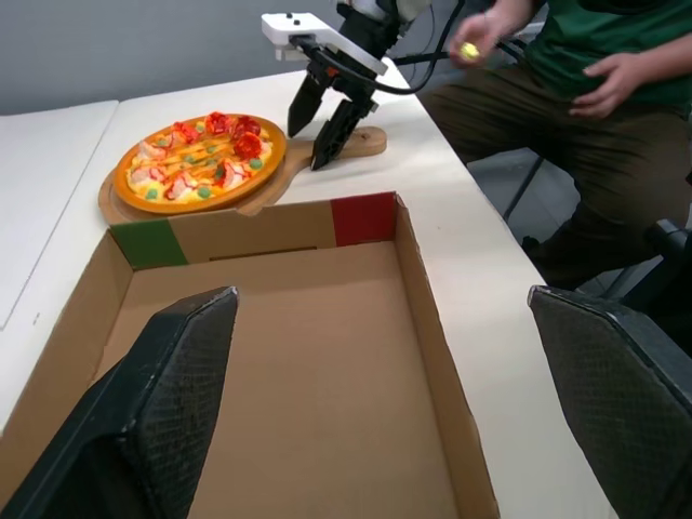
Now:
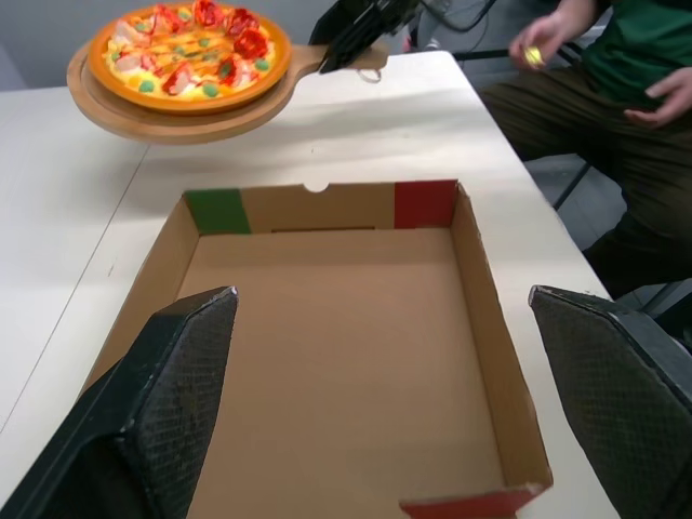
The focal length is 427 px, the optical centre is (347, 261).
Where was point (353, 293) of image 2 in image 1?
[295, 319]
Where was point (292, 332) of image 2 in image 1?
[232, 368]
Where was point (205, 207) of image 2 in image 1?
[135, 241]
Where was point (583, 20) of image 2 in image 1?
[518, 17]
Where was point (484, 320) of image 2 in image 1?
[429, 338]
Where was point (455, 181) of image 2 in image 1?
[393, 193]
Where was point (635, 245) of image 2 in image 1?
[591, 234]
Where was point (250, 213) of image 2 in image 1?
[183, 243]
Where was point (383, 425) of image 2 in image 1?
[330, 462]
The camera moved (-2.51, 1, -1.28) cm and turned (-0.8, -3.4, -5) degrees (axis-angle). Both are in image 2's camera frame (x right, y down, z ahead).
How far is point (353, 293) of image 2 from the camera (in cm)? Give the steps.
In image 1: (295, 319)
Lens distortion: small
Corrected for the turn = (295, 319) rotated by (0.8, 3.4, 5) degrees = (316, 309)
Parallax in x = 316 - 353 = -37 px
Pixels from centre = 316 - 347 = -31 px
Depth = (focal length · move right - pixels from centre · move ahead) / parallax = (427 · (-2.51) - (-31) · (-1.28)) / (-37) = (-1071.77 - 39.68) / (-37) = -1111.45 / (-37) = 30.0 cm
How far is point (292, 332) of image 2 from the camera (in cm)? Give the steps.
In image 1: (232, 368)
Lens distortion: small
Corrected for the turn = (232, 368) rotated by (0.8, 3.4, 5) degrees = (251, 351)
Parallax in x = 251 - 292 = -41 px
Pixels from centre = 251 - 347 = -96 px
Depth = (focal length · move right - pixels from centre · move ahead) / parallax = (427 · (-2.51) - (-96) · (-1.28)) / (-41) = (-1071.77 - 122.88) / (-41) = -1194.65 / (-41) = 29.1 cm
